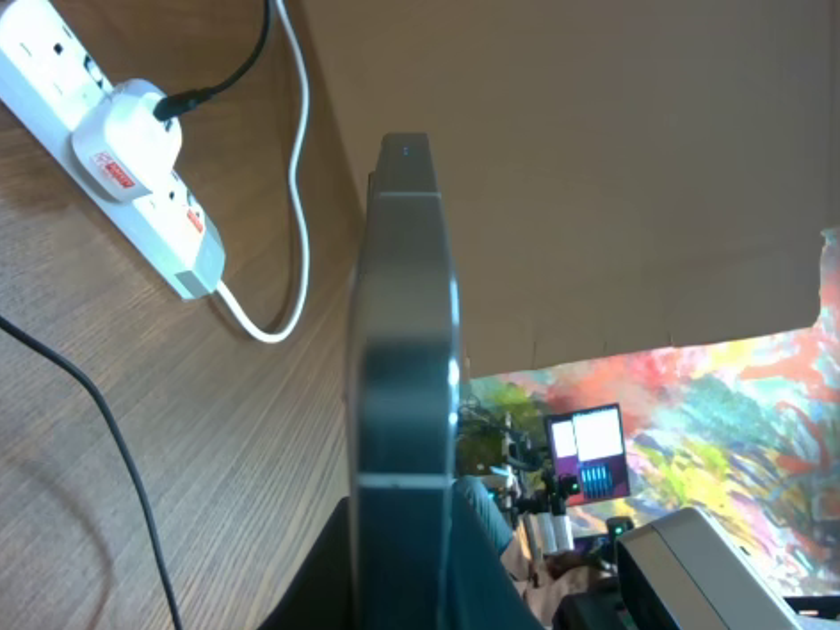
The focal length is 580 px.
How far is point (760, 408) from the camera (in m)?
2.53
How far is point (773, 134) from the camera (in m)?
0.77
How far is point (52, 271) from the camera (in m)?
0.32
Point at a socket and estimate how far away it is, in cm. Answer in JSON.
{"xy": [59, 89], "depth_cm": 31.3}
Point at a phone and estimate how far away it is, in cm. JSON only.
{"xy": [404, 321], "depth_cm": 5.5}
